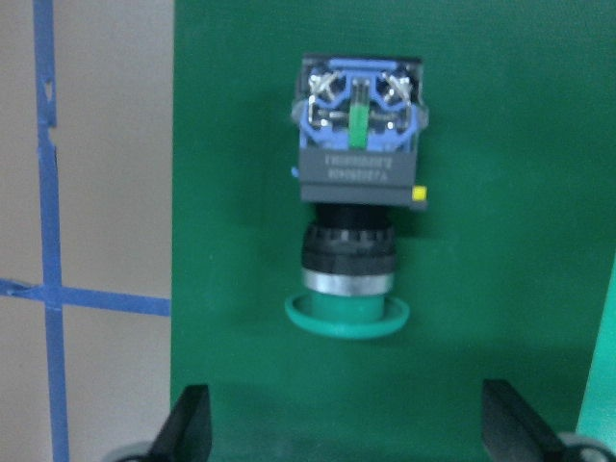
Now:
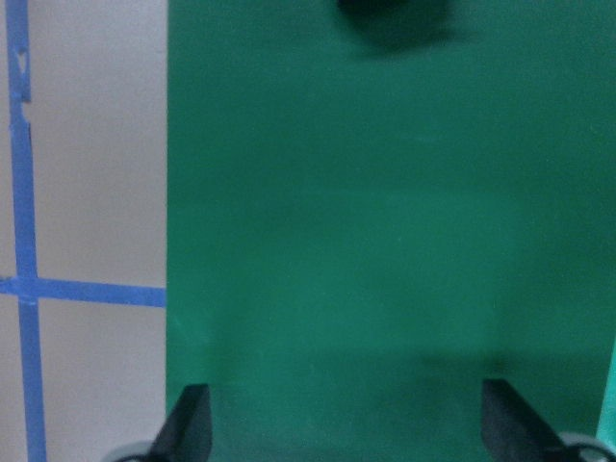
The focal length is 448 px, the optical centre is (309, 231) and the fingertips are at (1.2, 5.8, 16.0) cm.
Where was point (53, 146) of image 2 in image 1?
[76, 168]
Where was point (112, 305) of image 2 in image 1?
[128, 313]
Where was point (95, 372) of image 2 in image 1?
[113, 373]
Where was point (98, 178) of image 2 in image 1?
[115, 196]
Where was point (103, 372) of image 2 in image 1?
[120, 373]
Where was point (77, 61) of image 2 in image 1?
[98, 90]
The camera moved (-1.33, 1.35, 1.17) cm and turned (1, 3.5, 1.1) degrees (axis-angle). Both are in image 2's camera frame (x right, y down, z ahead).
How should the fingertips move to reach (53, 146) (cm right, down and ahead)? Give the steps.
Match in image 1: (76, 168)
Lens distortion: small
Without the rotation = (76, 168) rotated by (-1, -3.5, -1.1) degrees = (39, 179)
Parallax in y = 179 − 146 = 33 px
Pixels from centre = 179 − 231 = -52 px
Depth = (focal length × move down − pixels from centre × move ahead) / parallax = (448 × 1.35 − (-52) × 1.17) / 33 = (604.8 − (-60.84)) / 33 = 665.64 / 33 = 20.2 cm
Right of the camera = (x − centre x) × depth / focal length = (53 − 309) × 20.2 / 448 = -11.5 cm
Down from the camera = (y − centre y) × depth / focal length = (146 − 231) × 20.2 / 448 = -3.8 cm
From the fingertips = (right, down, depth) − fingertips = (-11.5, -3.8, 20.2) − (1.2, 5.8, 16.0) = (-12.7, -9.6, 4.2) cm
Would the fingertips close on that exact spot? no
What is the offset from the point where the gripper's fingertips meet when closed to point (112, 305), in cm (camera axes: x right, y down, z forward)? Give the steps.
Match in image 1: (128, 313)
Lens distortion: small
Without the rotation = (128, 313) rotated by (-1, -3.5, -1.1) degrees = (96, 327)
Parallax in y = 327 − 305 = 22 px
Pixels from centre = 327 − 231 = 96 px
Depth = (focal length × move down − pixels from centre × move ahead) / parallax = (448 × 1.35 − 96 × 1.17) / 22 = (604.8 − 112.32) / 22 = 492.48 / 22 = 22.4 cm
Right of the camera = (x − centre x) × depth / focal length = (112 − 309) × 22.4 / 448 = -9.8 cm
Down from the camera = (y − centre y) × depth / focal length = (305 − 231) × 22.4 / 448 = 3.7 cm
From the fingertips = (right, down, depth) − fingertips = (-9.8, 3.7, 22.4) − (1.2, 5.8, 16.0) = (-11.0, -2.1, 6.4) cm
Would the fingertips close on that exact spot? no
